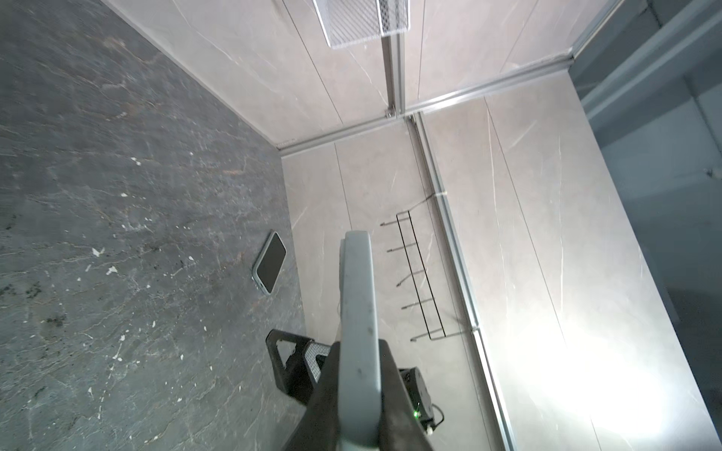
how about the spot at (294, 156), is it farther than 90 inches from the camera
No
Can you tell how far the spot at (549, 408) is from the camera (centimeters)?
65.2 centimeters
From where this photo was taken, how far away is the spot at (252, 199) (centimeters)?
61.5 centimeters
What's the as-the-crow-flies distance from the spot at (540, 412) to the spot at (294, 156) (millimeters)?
1000 millimeters
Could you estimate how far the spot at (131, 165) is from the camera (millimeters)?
340 millimeters
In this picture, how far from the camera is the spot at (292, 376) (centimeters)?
32.0 centimeters
